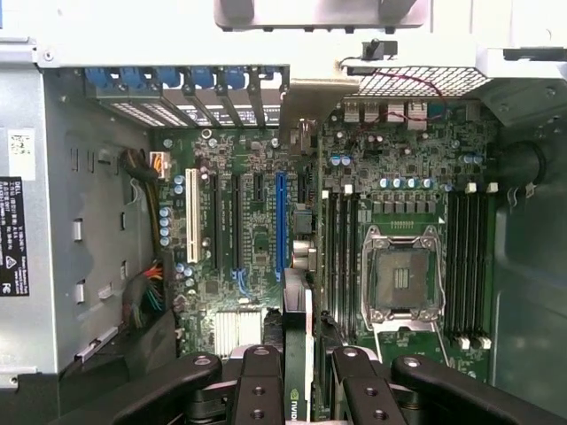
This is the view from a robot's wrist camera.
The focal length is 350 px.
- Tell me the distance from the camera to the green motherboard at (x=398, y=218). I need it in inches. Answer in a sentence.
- Measured from the camera, the green motherboard at (x=398, y=218) is 13.1 in away.
